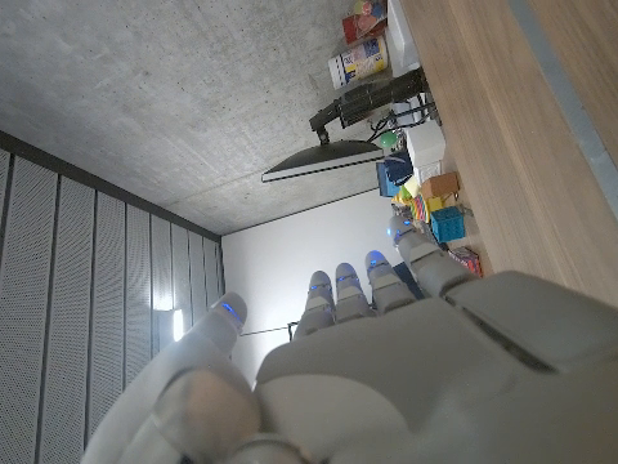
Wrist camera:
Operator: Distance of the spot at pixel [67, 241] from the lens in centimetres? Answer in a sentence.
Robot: The spot at pixel [67, 241] has a depth from the camera of 125.5 cm.
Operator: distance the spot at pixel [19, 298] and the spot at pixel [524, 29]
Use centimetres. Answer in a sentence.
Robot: The estimated distance from the spot at pixel [524, 29] to the spot at pixel [19, 298] is 160.4 cm.
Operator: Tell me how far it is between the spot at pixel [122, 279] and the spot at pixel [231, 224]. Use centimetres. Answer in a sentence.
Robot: Taking depth into account, the spot at pixel [122, 279] and the spot at pixel [231, 224] are 107.0 cm apart.
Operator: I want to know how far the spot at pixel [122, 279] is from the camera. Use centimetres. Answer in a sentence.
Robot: In this image, the depth of the spot at pixel [122, 279] is roughly 150.7 cm.
